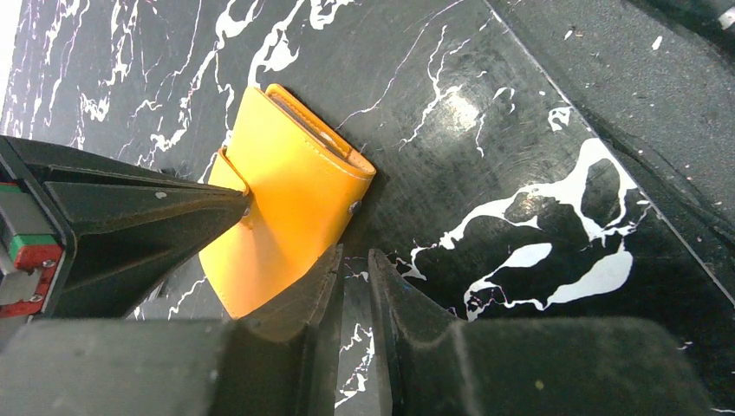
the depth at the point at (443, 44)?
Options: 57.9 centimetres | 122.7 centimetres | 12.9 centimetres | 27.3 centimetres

12.9 centimetres

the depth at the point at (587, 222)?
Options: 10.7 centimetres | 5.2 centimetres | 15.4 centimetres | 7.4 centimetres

10.7 centimetres

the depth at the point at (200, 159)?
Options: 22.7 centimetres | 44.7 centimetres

22.7 centimetres

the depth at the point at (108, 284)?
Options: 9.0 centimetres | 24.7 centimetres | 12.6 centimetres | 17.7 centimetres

12.6 centimetres

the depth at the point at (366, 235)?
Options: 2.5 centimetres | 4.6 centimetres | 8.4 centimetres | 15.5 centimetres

15.5 centimetres

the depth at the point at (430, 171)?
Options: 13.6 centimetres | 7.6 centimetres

13.6 centimetres

